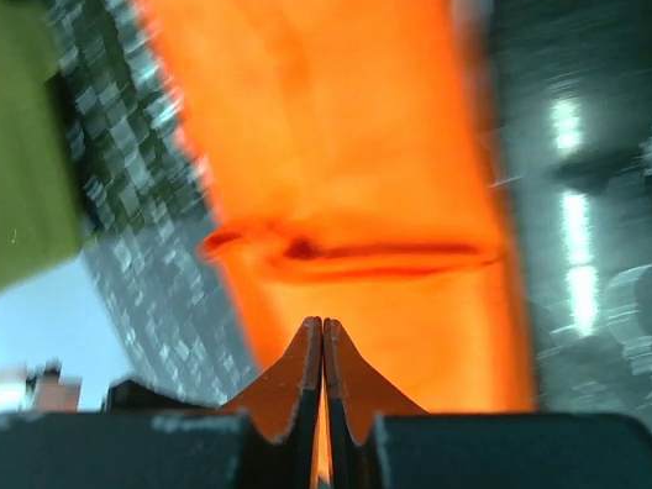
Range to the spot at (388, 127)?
194 mm
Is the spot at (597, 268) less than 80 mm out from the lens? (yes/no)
no
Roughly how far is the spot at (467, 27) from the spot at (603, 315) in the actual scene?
110 mm
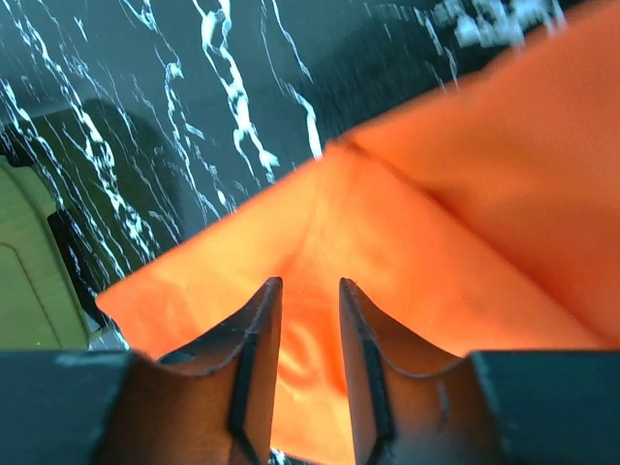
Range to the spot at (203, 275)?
303 mm
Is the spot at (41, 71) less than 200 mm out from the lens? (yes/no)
no
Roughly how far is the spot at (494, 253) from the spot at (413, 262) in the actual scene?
35 mm
